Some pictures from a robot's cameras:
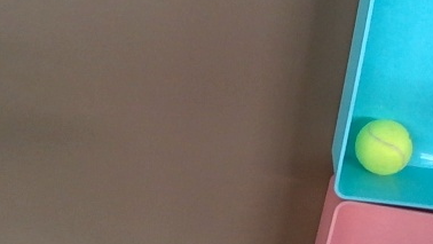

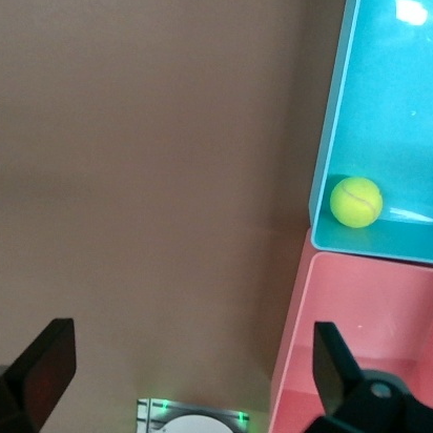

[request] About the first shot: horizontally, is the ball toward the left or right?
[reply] right
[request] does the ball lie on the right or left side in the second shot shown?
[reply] right
